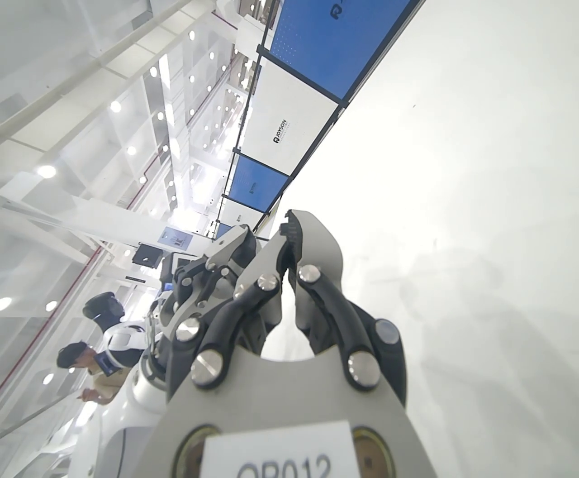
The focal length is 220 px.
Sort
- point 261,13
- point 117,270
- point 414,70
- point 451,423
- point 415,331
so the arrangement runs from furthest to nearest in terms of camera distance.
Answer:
point 261,13, point 117,270, point 414,70, point 415,331, point 451,423

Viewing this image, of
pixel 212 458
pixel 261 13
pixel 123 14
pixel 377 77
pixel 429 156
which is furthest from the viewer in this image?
pixel 261 13

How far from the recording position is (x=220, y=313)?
7.6 centimetres

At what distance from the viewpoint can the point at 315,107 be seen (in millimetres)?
2306

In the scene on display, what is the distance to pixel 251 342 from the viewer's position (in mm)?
81

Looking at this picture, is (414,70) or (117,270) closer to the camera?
(414,70)

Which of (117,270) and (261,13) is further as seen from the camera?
(261,13)

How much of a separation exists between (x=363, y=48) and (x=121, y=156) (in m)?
5.571

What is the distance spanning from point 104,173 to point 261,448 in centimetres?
635.1

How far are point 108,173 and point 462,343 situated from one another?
643.5cm

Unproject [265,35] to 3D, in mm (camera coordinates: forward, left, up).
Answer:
(1855, 243, 1775)

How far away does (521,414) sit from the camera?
8.5cm

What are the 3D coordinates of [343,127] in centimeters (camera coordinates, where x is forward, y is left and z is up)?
(43.1, -11.0, 21.4)

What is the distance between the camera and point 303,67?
2.001 m

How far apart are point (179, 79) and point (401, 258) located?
6912mm

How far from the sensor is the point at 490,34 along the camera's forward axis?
174 millimetres

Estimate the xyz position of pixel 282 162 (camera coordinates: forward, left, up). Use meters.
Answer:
(3.015, 0.134, 0.982)

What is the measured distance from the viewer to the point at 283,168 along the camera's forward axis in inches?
122.35

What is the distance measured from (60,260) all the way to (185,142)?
416.3 cm

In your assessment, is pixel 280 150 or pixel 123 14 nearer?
pixel 280 150

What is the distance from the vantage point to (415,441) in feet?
0.154

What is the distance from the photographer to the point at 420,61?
0.840 feet

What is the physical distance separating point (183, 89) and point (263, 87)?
468.2 cm
